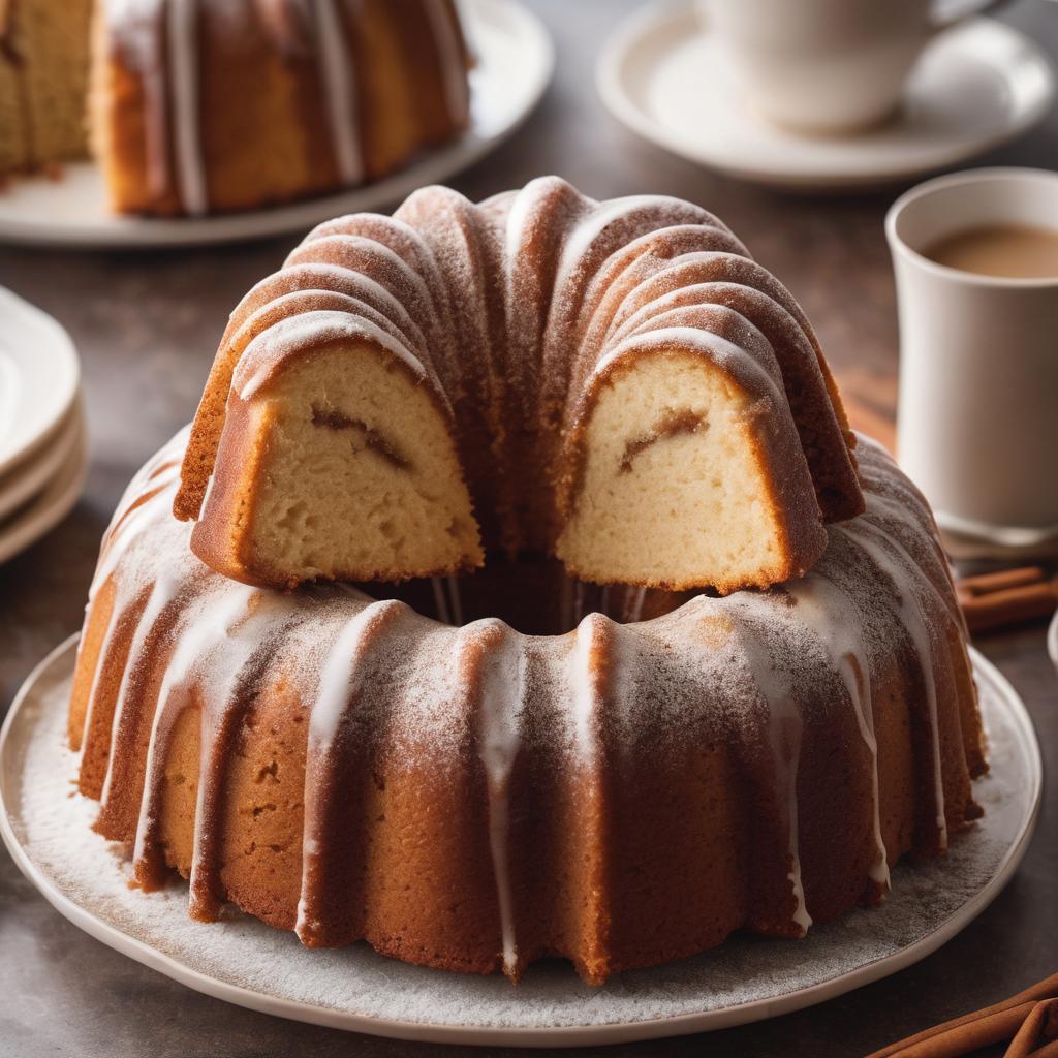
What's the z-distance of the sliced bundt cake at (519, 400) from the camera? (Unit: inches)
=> 28.4 inches
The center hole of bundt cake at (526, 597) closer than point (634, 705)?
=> No
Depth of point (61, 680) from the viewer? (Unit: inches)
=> 30.5 inches
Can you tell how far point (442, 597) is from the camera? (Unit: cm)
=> 74.9 centimetres
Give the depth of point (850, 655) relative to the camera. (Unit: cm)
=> 66.0 centimetres
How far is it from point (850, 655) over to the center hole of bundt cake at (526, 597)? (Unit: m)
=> 0.128 metres
